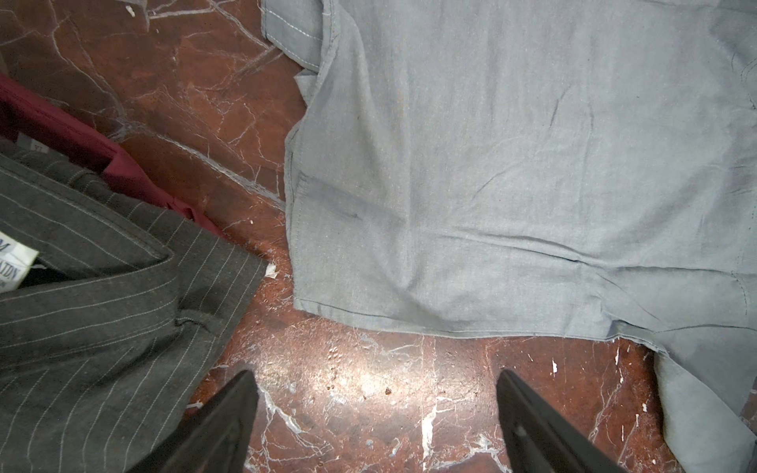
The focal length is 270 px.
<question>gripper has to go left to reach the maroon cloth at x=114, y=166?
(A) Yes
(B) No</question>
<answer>(A)</answer>
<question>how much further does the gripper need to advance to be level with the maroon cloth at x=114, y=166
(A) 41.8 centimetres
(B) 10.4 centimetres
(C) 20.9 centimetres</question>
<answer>(B)</answer>
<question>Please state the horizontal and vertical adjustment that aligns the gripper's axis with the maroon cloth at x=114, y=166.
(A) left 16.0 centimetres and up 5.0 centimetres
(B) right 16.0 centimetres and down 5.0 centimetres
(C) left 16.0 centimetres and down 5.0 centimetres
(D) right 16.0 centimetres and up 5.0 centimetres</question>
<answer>(A)</answer>
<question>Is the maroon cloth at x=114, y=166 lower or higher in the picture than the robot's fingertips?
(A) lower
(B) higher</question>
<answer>(B)</answer>
